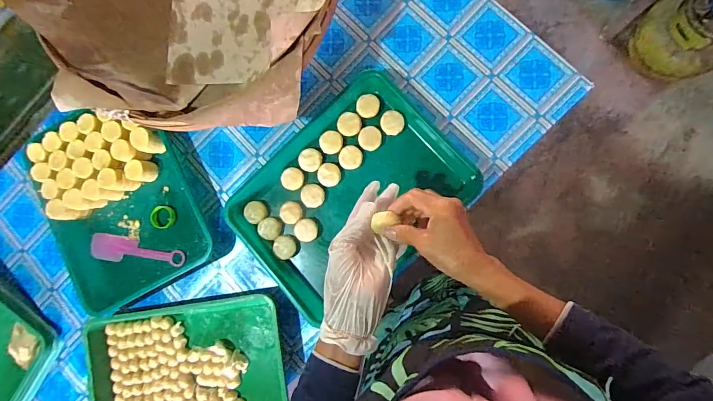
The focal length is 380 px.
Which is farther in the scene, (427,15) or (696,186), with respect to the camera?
(696,186)

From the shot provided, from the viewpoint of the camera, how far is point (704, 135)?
120.5 centimetres

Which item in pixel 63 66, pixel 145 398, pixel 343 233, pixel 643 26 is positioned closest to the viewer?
pixel 343 233

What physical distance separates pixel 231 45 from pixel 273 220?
28.8cm

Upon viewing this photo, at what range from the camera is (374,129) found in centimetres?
64.9

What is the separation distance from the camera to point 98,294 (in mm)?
738

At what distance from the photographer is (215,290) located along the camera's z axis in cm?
69.5

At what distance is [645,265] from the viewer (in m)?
1.193

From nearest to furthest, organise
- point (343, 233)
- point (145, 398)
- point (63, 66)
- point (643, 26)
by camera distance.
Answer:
point (343, 233)
point (63, 66)
point (145, 398)
point (643, 26)

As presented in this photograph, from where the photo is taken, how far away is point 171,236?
0.722 m

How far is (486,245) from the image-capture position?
131.2 centimetres

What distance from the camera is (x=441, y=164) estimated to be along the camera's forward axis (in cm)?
63.0

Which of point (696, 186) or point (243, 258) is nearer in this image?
point (243, 258)

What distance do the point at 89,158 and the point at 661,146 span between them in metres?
1.570

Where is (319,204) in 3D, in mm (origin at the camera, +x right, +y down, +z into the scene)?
(-64, 7, 655)

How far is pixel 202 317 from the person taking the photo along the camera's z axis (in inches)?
26.71

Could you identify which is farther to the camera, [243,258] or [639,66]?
[639,66]

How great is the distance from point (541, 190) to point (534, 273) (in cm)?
29.7

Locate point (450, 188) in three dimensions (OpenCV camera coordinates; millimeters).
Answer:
(155, -20, 627)

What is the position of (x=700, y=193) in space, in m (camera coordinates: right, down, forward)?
(1.105, -0.023, 1.226)

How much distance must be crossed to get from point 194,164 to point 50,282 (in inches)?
14.74

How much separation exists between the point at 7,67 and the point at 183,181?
1047 millimetres

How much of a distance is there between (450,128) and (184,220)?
51.0 centimetres
